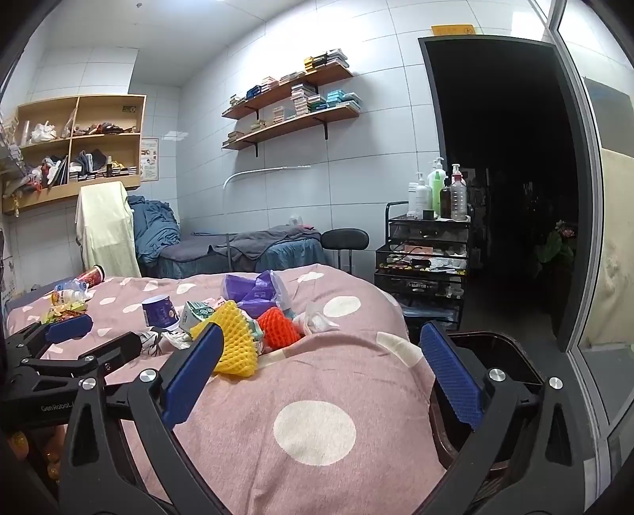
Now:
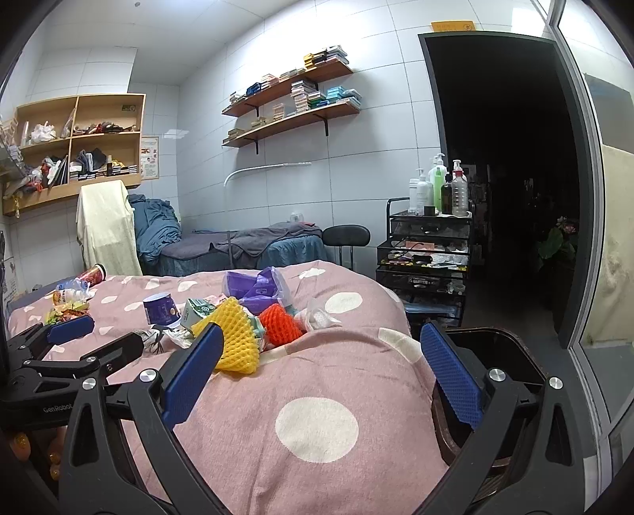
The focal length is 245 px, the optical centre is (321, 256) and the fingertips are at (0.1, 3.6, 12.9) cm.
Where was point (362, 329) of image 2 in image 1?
[360, 333]
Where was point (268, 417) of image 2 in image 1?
[266, 420]
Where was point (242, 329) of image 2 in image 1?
[240, 333]
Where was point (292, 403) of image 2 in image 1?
[290, 406]
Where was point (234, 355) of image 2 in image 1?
[232, 358]
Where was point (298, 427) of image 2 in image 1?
[297, 430]
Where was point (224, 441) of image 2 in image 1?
[223, 444]
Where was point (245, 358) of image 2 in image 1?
[243, 361]
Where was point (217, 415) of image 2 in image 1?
[215, 417]
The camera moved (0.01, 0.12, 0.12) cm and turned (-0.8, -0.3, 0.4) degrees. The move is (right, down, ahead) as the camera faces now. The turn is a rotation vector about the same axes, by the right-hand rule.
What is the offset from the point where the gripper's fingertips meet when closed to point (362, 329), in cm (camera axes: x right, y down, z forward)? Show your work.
In image 1: (360, 333)
Lens distortion: small
With the camera's turn undone = (360, 333) rotated by (0.8, 0.3, -0.4) degrees = (362, 329)
Disparity in x = 362 - 362 = 0 px, too small to triangulate
Estimated depth ≈ 31.0 cm
Right of the camera ≈ 5.5 cm
Down from the camera ≈ 9.6 cm
Offset = (right, down, depth) - fingertips = (5.5, 9.6, 31.0) - (0.1, 3.6, 12.9) = (5.4, 6.0, 18.1) cm
Would the fingertips close on that exact spot? no
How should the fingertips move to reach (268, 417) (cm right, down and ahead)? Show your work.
In image 1: (266, 420)
Lens distortion: too large to triangulate
Estimated depth ≈ 17.2 cm
Right of the camera ≈ -4.5 cm
Down from the camera ≈ 13.8 cm
Offset = (right, down, depth) - fingertips = (-4.5, 13.8, 17.2) - (0.1, 3.6, 12.9) = (-4.6, 10.2, 4.3) cm
Would the fingertips close on that exact spot? no
